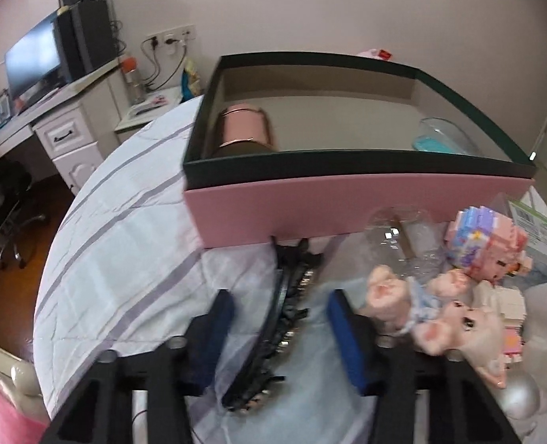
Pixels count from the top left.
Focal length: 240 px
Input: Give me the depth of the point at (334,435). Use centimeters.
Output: roughly 7.2 cm
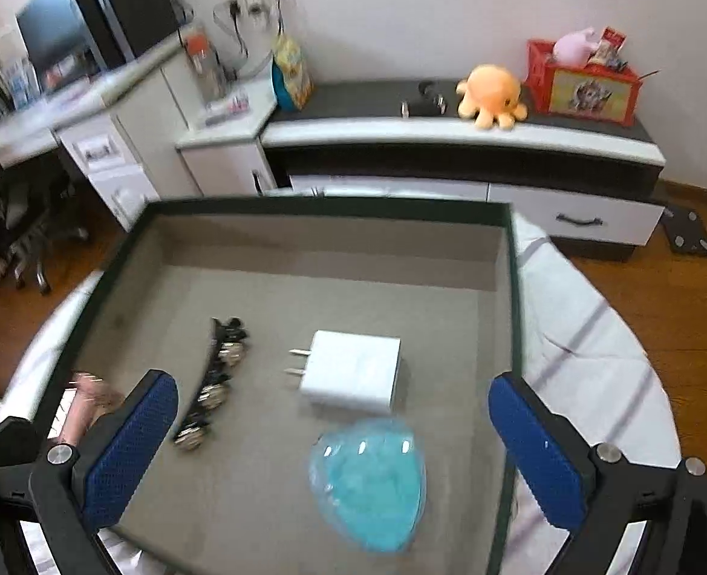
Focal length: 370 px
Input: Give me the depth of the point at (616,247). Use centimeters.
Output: roughly 99.4 cm
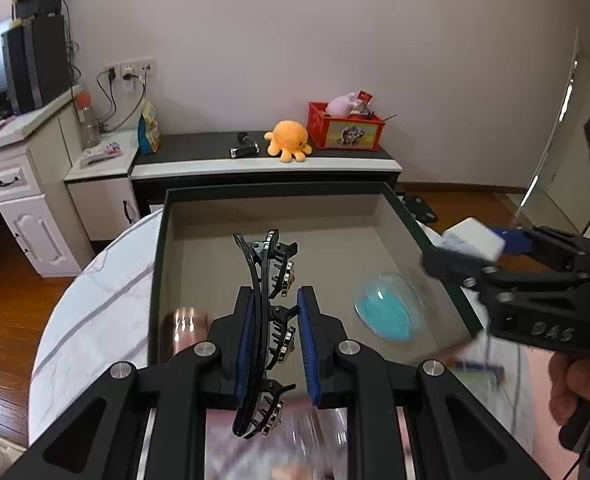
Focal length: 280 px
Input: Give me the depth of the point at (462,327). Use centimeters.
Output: roughly 23.0 cm
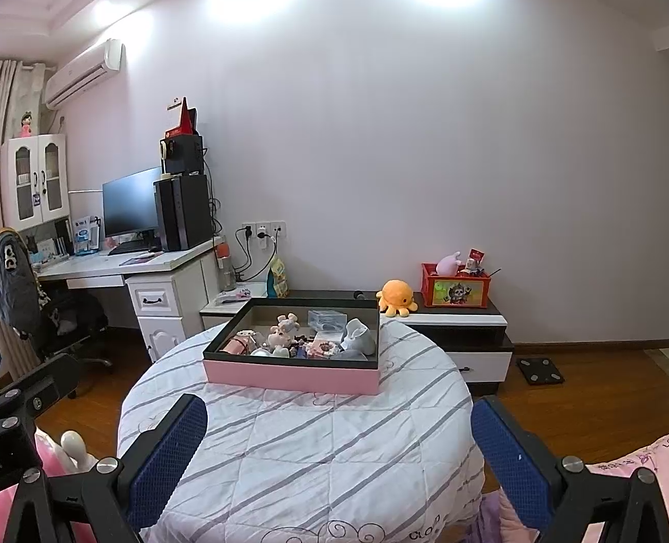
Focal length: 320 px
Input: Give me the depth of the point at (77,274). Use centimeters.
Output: roughly 133.1 cm
